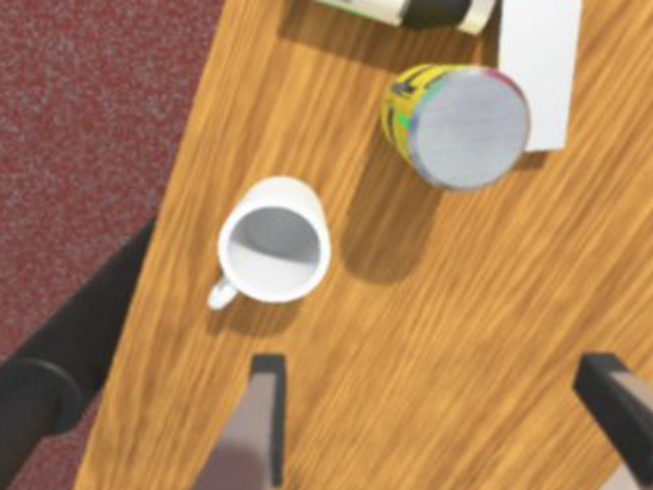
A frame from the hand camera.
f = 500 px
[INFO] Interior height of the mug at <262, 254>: 3 in
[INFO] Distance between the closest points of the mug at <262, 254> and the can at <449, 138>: 3 in
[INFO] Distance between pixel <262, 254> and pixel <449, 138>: 8 in
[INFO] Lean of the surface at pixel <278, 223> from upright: 90°
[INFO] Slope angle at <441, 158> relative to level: 0°
